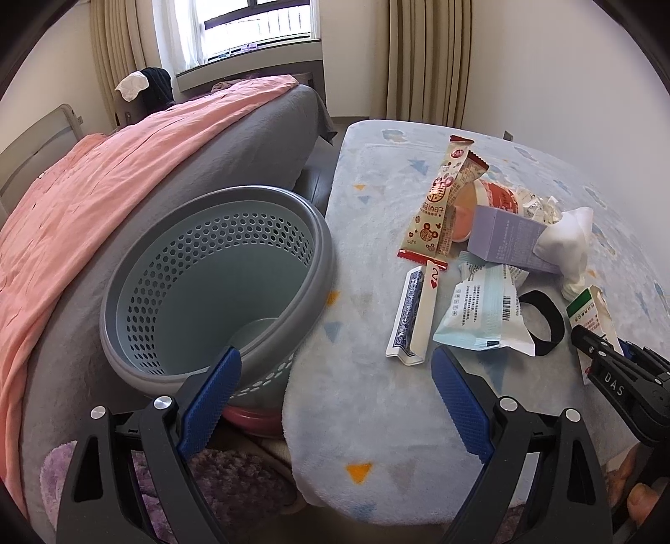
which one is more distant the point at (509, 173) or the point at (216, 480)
the point at (509, 173)
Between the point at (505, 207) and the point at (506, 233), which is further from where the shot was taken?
the point at (505, 207)
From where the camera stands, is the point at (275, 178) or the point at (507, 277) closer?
the point at (507, 277)
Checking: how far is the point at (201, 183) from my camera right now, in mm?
369 millimetres
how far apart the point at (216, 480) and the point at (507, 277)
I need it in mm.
404 millimetres
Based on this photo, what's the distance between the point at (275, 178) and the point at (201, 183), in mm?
294 millimetres
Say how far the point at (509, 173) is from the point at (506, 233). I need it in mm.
302 millimetres
